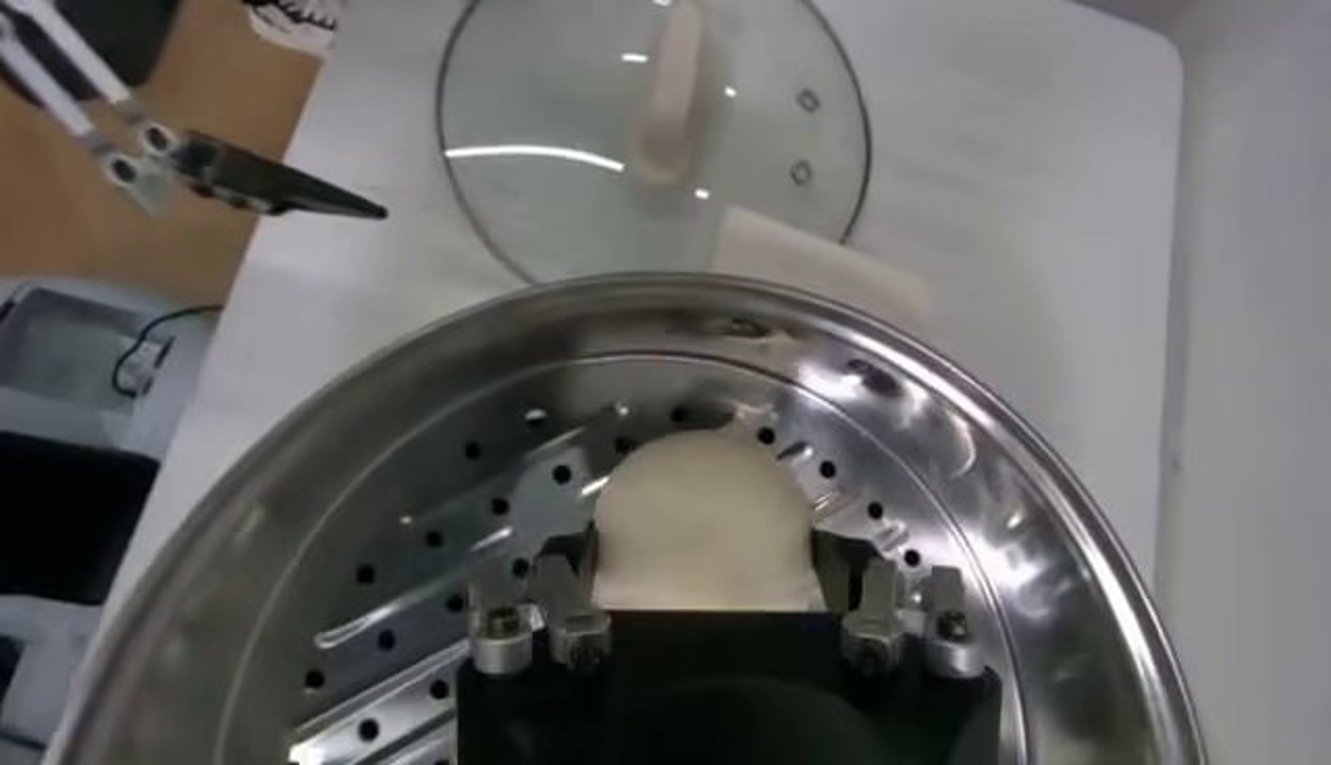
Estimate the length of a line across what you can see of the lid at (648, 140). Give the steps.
Actual size ≈ 28.1 cm
Edge pixels: (441, 140), (868, 140)
Size in the image = 868 − 441 = 427 px
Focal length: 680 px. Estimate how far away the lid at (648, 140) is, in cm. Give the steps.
Depth = focal length × actual size ÷ size in the image = 680 × 28.1 ÷ 427 = 44.7 cm
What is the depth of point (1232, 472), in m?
0.416
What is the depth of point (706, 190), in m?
0.441
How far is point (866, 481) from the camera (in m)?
0.259
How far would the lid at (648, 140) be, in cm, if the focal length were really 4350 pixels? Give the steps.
Depth = focal length × actual size ÷ size in the image = 4350 × 28.1 ÷ 427 = 286.3 cm
